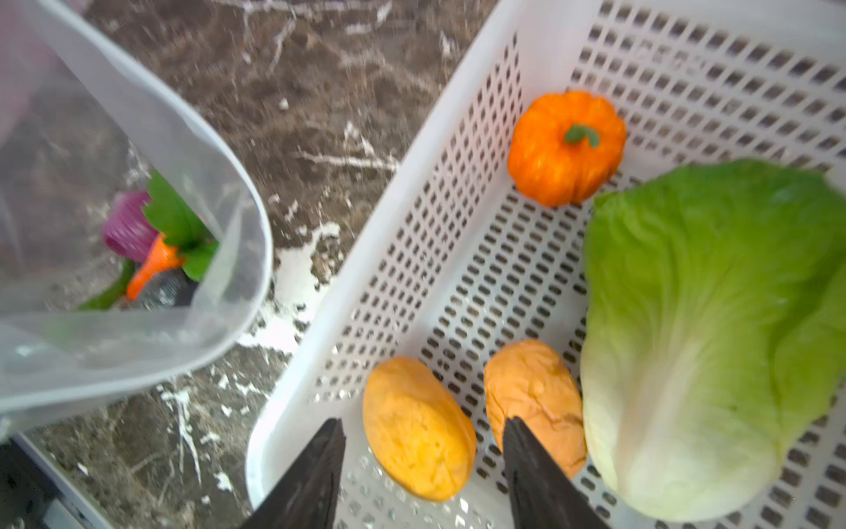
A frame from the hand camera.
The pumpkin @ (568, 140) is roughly 0.07 m across.
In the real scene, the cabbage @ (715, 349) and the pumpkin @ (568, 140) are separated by 0.14 m, point to point.
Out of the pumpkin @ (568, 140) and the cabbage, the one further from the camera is the pumpkin.
